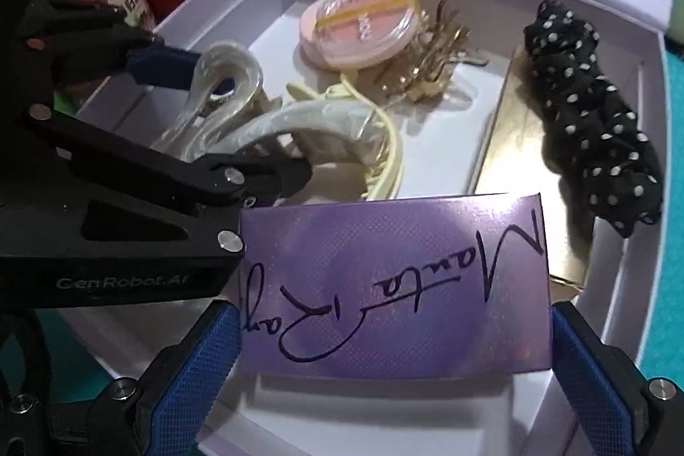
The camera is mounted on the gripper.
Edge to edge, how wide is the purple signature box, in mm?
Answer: 48 millimeters
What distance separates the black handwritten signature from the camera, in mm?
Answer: 105 millimeters
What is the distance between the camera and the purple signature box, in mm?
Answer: 103 millimeters
